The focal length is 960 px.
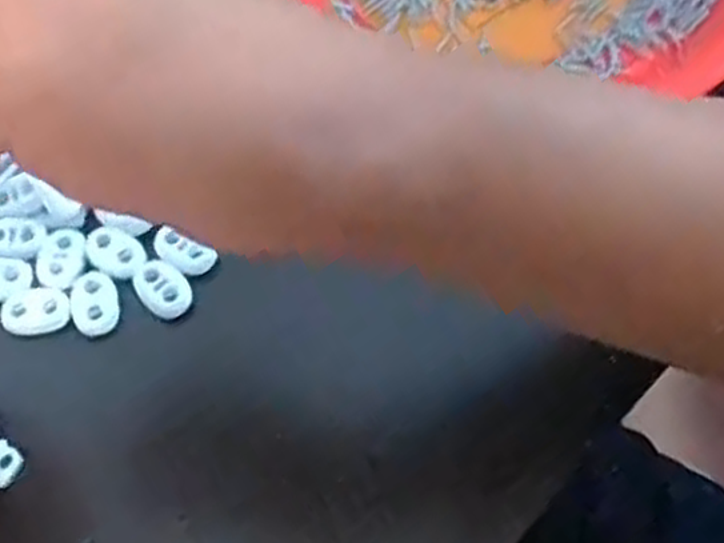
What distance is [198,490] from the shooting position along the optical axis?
12.12 inches

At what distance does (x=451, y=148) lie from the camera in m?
0.19

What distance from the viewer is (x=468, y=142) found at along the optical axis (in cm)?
18.8

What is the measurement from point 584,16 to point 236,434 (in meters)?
0.21

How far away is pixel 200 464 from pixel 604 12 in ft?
0.75

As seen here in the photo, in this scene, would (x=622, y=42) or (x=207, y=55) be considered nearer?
(x=207, y=55)

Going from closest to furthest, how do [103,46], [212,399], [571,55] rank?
1. [103,46]
2. [212,399]
3. [571,55]

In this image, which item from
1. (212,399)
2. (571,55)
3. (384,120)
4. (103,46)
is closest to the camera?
(103,46)

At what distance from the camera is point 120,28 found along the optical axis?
0.530ft

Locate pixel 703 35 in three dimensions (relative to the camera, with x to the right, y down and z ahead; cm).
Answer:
(12.6, -8.7, 35.3)

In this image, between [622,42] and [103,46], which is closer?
[103,46]

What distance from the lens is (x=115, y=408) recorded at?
12.36 inches

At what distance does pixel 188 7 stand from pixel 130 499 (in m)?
0.19

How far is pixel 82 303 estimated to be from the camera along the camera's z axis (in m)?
0.32

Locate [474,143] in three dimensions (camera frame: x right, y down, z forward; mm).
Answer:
(22, -25, 188)

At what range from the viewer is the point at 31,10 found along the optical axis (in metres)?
0.16

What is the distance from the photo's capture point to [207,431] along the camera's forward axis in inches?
12.36

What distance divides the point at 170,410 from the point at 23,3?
0.18m

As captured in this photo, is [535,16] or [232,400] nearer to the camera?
[232,400]

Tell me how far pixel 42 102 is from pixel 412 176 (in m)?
0.07

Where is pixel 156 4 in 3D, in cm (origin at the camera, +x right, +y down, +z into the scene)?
(-3.5, -4.5, 16.3)

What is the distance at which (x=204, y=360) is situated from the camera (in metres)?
0.32
